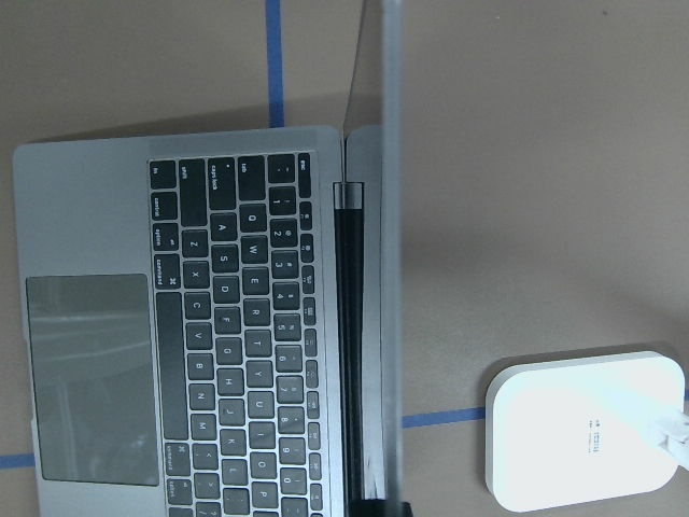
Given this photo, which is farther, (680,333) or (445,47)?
(680,333)

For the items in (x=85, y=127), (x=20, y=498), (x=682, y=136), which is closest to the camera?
(x=85, y=127)

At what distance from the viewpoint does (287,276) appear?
12.60 inches

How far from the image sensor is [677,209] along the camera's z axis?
40.1 centimetres

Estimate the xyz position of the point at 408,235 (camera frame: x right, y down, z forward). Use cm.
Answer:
(4.7, -1.9, 36.8)

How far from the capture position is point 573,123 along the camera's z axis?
37.7cm

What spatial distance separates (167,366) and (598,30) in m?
0.392

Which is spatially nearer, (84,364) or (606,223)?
(84,364)

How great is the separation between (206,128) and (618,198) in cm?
31.5

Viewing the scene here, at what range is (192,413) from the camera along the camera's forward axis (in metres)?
0.332

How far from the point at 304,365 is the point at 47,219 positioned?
19.2cm

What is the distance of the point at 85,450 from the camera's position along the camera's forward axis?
34.2cm

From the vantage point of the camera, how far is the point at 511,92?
1.204 feet

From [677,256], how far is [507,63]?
0.212m

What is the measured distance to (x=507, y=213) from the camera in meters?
0.379

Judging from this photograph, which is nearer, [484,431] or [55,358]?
[55,358]

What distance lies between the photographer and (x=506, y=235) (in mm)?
381

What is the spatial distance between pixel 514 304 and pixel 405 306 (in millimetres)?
88

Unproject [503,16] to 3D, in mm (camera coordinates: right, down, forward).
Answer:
(114, -175, 359)

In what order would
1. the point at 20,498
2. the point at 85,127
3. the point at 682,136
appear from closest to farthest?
the point at 85,127
the point at 20,498
the point at 682,136

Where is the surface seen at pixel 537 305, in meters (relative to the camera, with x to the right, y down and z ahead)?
(0.152, 0.035, 0.392)

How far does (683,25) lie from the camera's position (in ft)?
1.249

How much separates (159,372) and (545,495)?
0.318m
